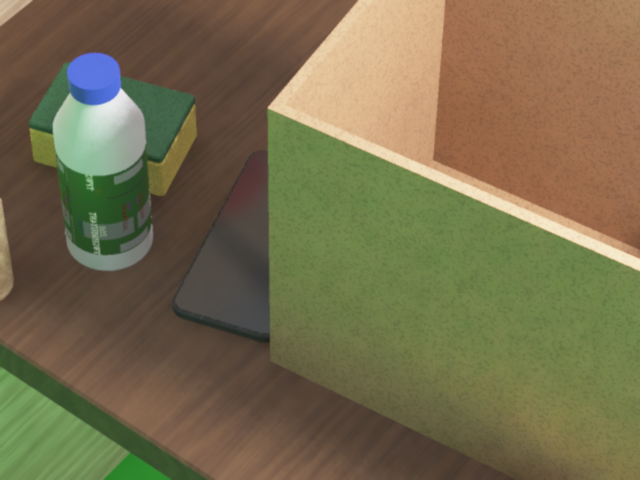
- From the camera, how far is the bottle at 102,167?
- 1.25 m
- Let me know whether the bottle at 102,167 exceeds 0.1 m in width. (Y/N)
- N
